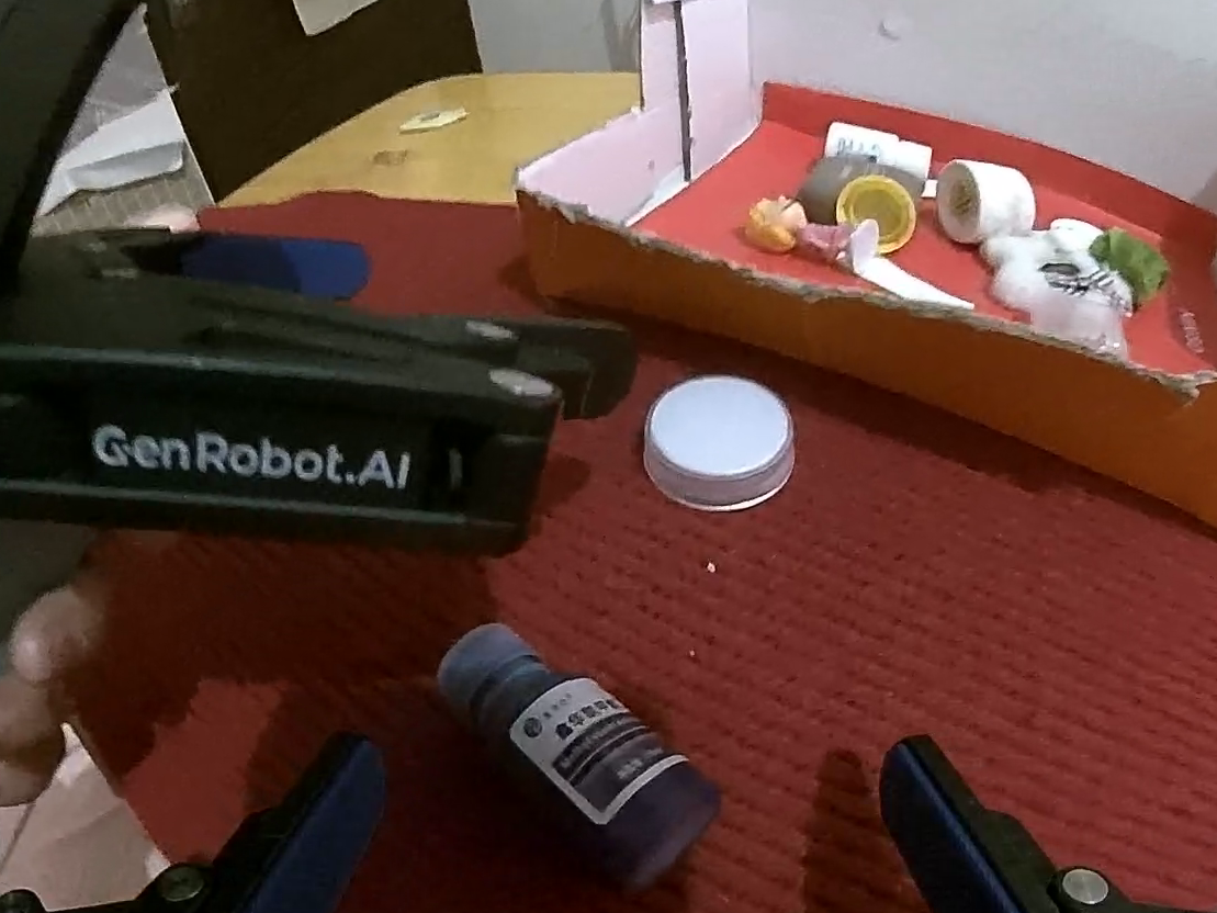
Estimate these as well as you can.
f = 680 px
Prompt: What does the small purple bottle measure across? Roughly is fine. Don't use digits.
Response: Twenty-four millimetres.

Prompt: How far does the camera sit from the small purple bottle? Roughly is fine. Don't use digits.
Response: One hundred nine millimetres.

Prompt: Please tell me the depth of the torn cardboard box as seen from the camera. Roughly is fine. Don't use digits.
Response: Two hundred forty-eight millimetres.

